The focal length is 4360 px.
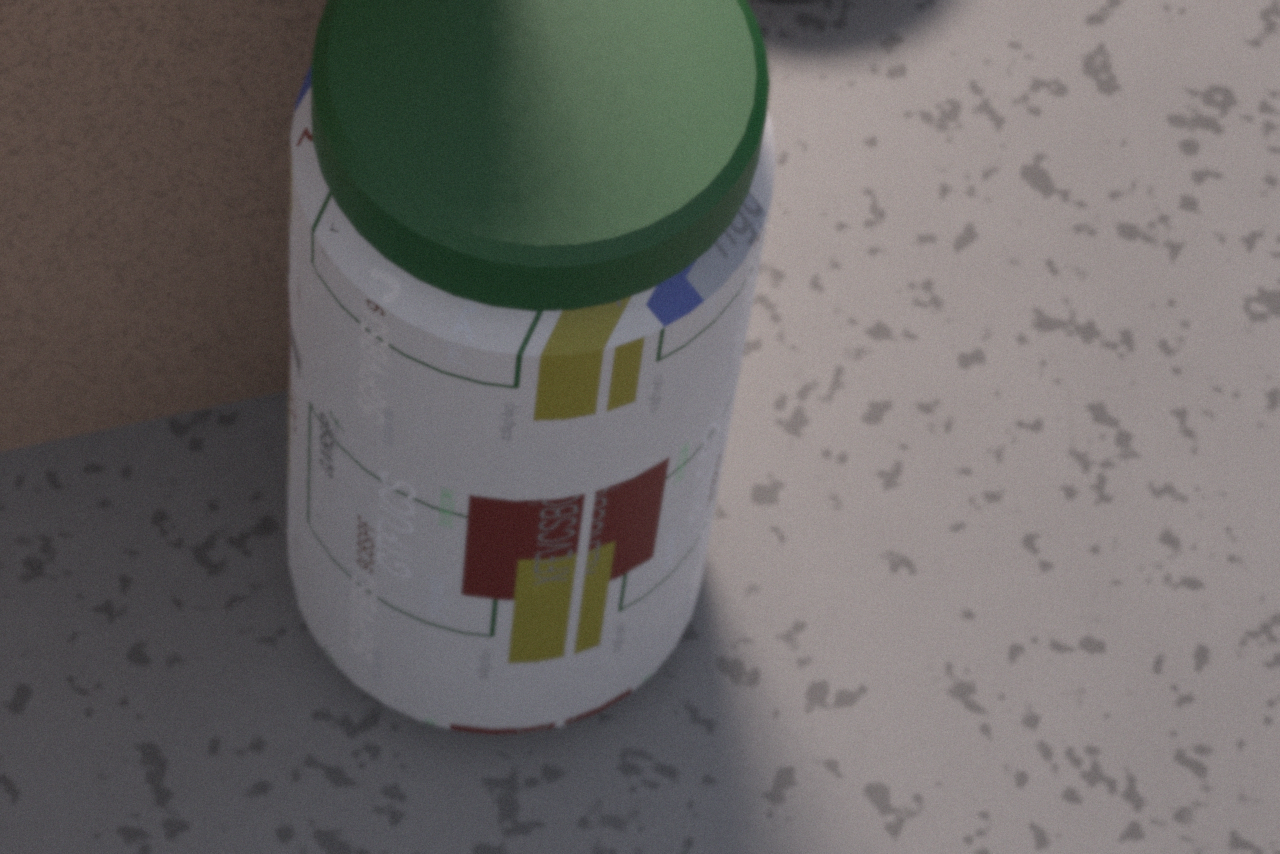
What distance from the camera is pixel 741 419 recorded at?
28.01 inches

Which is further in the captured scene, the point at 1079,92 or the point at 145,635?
the point at 1079,92

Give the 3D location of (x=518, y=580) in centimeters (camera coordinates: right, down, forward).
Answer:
(-1.8, 2.2, 62.9)

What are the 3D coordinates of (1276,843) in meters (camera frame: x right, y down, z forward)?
(0.099, 0.065, 0.681)

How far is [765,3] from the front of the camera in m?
0.753

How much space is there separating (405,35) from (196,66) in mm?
57

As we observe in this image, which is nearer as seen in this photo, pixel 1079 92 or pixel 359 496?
pixel 359 496

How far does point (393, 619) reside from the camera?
0.649 metres

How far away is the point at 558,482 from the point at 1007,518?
4.87 inches

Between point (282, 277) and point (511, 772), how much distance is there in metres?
0.085

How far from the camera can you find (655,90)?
0.572m

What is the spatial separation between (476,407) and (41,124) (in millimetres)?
83

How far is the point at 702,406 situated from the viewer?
610 mm

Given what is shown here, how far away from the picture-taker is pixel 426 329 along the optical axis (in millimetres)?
575

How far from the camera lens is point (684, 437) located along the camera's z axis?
2.011 feet

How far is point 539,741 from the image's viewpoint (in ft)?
2.231

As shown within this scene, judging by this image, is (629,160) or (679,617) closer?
(629,160)
